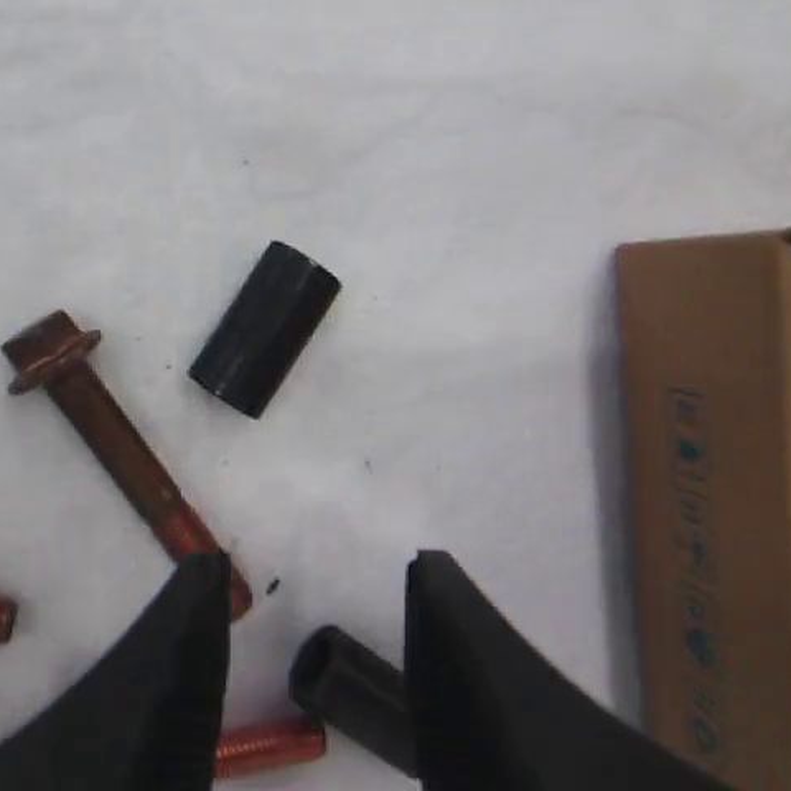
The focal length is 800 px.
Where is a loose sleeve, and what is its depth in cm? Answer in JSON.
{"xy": [351, 684], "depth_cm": 16.8}
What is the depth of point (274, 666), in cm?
17.5
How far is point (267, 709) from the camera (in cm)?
17.6
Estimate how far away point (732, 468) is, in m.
0.161
